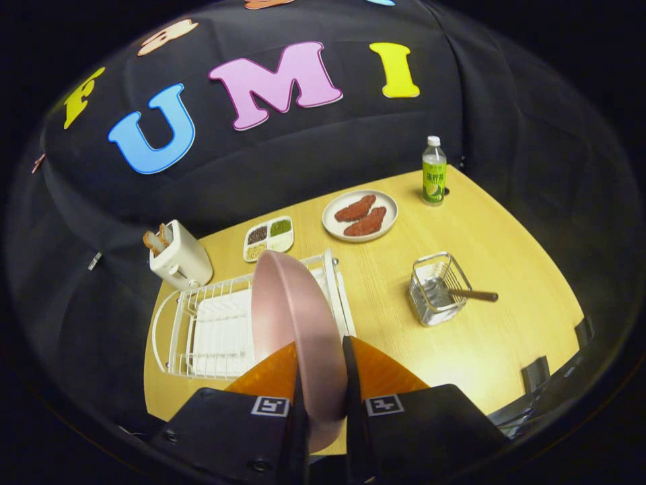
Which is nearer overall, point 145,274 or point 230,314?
point 230,314

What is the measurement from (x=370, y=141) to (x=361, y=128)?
5.9 centimetres

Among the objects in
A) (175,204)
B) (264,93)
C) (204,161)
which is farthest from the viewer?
(175,204)

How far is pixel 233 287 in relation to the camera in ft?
1.66

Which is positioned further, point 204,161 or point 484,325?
point 204,161

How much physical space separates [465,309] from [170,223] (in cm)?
80.7

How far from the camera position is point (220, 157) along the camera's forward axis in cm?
59.7

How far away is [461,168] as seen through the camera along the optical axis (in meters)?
0.82

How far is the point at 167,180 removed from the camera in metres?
0.59

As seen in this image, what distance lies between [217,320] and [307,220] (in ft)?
1.30

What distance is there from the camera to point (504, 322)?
0.27 meters

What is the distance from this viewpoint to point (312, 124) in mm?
584

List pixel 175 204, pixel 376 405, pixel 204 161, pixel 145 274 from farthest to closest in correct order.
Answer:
pixel 145 274
pixel 175 204
pixel 204 161
pixel 376 405

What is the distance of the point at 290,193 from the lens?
2.467 feet

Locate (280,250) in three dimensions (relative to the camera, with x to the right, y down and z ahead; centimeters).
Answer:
(-10.7, 2.2, 55.6)

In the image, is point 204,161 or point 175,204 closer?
point 204,161

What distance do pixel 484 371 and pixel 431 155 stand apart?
0.53m

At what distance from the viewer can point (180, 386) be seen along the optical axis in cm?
32.7

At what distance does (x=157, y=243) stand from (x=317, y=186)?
1.839 feet

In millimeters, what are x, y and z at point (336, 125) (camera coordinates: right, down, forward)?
(38, -422, 602)

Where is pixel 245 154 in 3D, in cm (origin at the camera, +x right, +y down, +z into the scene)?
(-24.2, -31.7, 61.2)

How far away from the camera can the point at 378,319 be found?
36.7cm

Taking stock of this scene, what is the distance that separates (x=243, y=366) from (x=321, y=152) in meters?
0.70
